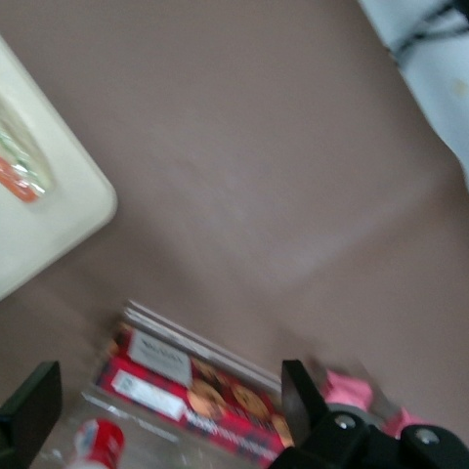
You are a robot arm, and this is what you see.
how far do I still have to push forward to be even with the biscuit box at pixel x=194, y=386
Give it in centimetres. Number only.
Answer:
22.6
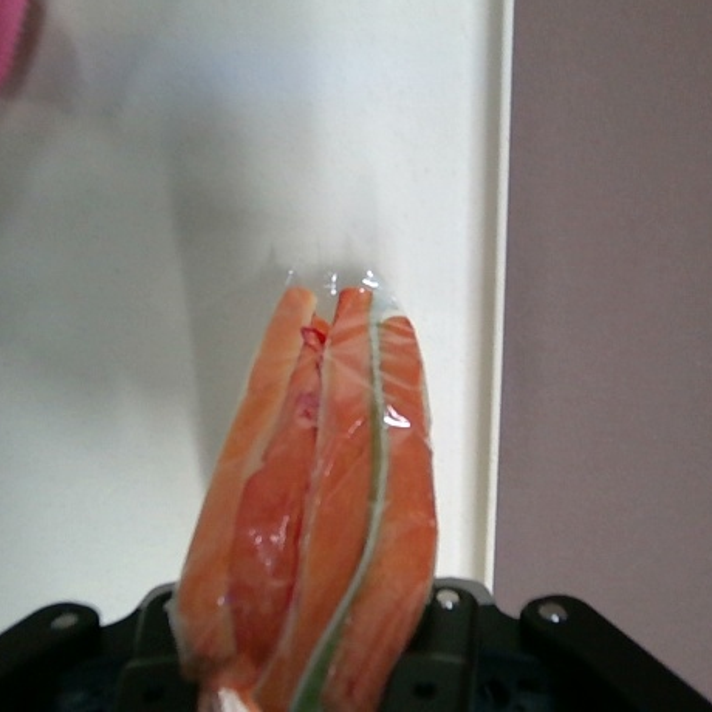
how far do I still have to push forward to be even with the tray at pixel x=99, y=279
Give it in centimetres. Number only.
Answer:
5.1
